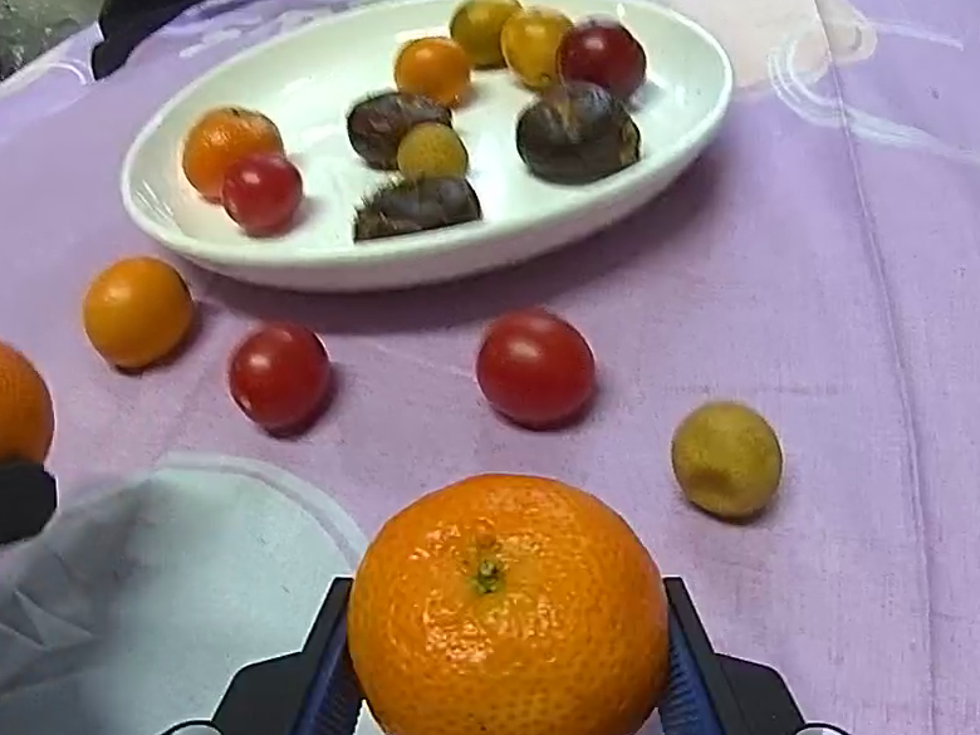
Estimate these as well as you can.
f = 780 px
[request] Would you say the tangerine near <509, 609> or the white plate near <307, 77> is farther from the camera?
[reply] The white plate
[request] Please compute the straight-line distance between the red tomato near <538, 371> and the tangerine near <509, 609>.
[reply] 4.4 in
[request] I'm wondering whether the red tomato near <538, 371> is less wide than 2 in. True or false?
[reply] True
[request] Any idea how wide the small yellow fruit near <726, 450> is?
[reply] 1.0 in
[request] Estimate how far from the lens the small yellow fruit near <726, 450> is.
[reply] 6.8 in
